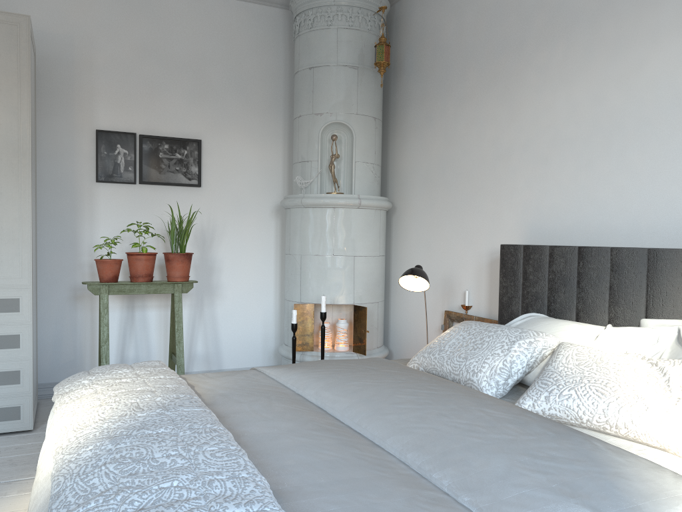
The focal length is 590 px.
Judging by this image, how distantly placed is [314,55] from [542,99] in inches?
63.0

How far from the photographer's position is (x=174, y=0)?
4046 mm

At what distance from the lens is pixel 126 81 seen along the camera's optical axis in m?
3.94

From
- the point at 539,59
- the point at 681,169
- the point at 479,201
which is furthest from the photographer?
the point at 479,201

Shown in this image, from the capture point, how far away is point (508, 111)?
3160 mm

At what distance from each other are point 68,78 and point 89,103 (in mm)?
191

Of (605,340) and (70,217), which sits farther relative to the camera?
(70,217)

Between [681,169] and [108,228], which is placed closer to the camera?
[681,169]

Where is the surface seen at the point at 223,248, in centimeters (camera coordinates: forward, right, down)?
(428, -85, -13)

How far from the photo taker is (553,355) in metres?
1.91

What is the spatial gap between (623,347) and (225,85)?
325cm

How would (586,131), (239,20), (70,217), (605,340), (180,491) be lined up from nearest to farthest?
(180,491), (605,340), (586,131), (70,217), (239,20)

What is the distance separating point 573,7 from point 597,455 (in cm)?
221

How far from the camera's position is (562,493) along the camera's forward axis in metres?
1.18

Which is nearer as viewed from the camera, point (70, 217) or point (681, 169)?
point (681, 169)

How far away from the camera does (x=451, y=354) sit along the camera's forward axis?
218 cm

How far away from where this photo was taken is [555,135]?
286 centimetres

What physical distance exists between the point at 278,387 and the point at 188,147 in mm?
2567

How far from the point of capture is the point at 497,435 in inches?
55.9

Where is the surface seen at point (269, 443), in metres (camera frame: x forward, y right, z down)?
(1.44, -0.17, 0.43)

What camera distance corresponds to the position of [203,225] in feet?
13.8

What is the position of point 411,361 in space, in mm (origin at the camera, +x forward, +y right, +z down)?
(2368, 282, 377)

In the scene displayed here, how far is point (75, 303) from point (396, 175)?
2.35 meters
